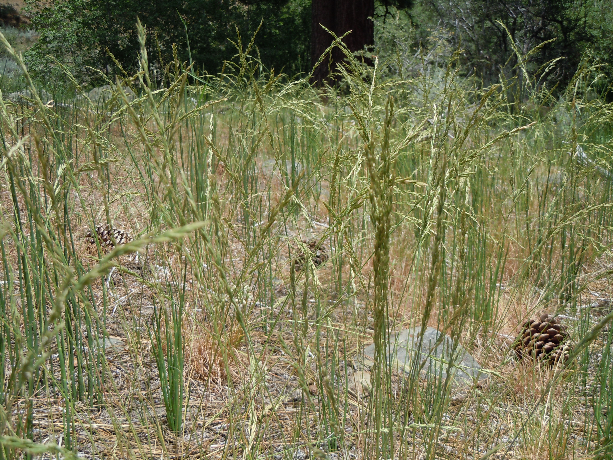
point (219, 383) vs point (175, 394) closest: Point (175, 394).
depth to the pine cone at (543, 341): 1.46 m.
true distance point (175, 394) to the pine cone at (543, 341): 0.80 m.
